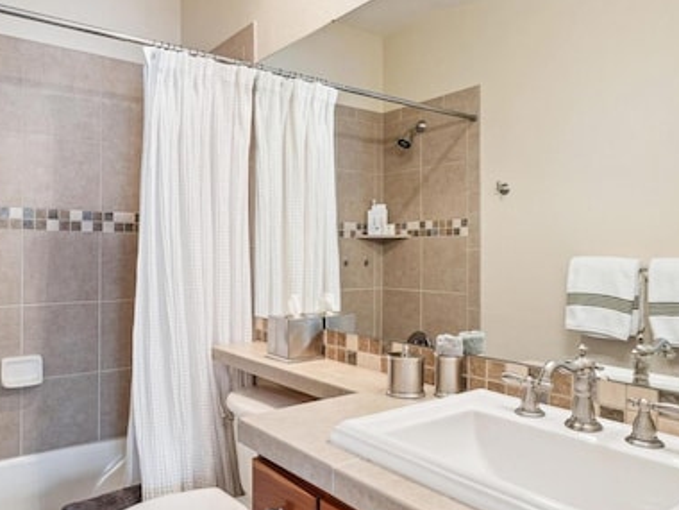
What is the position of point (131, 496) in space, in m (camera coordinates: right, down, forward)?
(-0.78, 0.89, 1.81)

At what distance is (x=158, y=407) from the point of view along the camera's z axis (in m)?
1.80

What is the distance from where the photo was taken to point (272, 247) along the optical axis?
2009mm

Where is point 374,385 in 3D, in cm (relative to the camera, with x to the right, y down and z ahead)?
(9, 37, 145)

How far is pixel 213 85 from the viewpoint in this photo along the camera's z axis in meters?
1.92

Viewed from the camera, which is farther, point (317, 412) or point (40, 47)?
point (40, 47)

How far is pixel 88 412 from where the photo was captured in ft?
7.70

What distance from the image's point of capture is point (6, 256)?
212cm

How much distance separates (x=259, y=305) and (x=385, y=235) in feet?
2.22

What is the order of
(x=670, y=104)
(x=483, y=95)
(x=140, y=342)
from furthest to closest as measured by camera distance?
(x=140, y=342) > (x=483, y=95) > (x=670, y=104)

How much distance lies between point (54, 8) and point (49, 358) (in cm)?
166

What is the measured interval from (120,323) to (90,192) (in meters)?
0.66

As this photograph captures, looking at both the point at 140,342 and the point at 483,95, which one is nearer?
the point at 483,95

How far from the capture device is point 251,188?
210cm

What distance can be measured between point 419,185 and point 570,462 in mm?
825

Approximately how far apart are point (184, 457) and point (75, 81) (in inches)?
70.4

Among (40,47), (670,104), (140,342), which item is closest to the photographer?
(670,104)

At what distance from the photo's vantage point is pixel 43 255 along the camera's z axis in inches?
87.3

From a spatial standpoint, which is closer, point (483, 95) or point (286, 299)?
point (483, 95)

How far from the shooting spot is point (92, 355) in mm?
2356

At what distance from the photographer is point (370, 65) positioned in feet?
5.51

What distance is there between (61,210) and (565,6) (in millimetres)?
2138

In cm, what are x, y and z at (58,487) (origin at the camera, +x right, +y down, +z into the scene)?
(-130, 107, 221)
